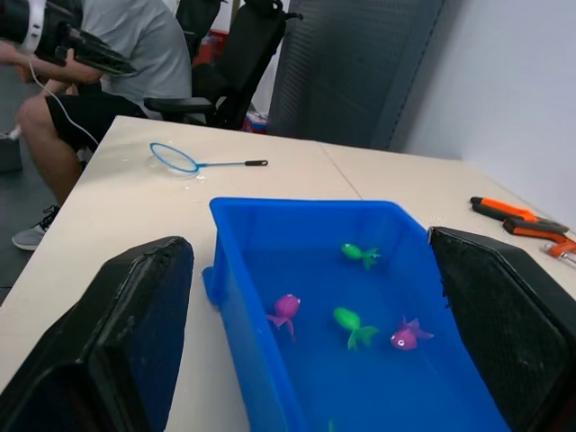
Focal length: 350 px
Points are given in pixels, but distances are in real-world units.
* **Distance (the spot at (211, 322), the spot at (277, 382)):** 5.2 in
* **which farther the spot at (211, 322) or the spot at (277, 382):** The spot at (211, 322)
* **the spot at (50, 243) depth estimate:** 13.4 in
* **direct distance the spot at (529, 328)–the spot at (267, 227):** 10.2 in
